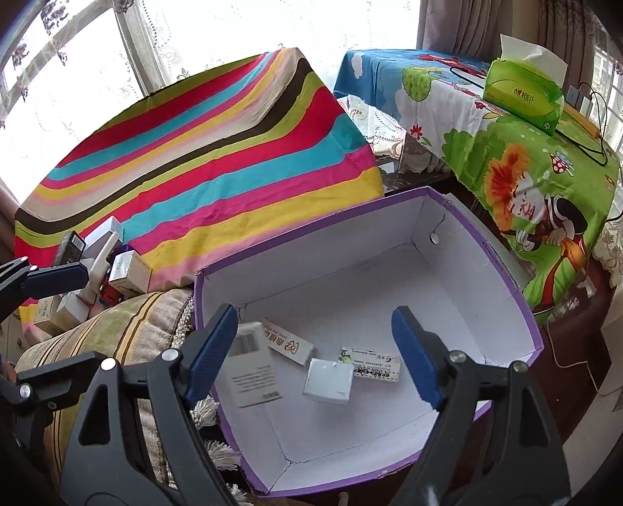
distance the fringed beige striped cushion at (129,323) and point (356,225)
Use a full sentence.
The segment joining the fringed beige striped cushion at (129,323) and point (356,225) has a length of 26.9cm.

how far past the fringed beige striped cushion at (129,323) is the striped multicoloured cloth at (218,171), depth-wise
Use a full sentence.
The range offset of the striped multicoloured cloth at (218,171) beyond the fringed beige striped cushion at (129,323) is 20.7cm.

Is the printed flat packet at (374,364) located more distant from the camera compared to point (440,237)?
Nope

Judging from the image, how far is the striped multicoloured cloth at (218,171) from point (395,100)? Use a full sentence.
Taking depth into account, the striped multicoloured cloth at (218,171) and point (395,100) are 38.4cm apart.

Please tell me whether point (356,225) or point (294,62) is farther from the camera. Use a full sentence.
Of point (356,225) and point (294,62), the more remote from the camera is point (294,62).

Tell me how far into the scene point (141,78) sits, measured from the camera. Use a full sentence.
Along the camera's viewing axis, point (141,78) is 46.2cm out.

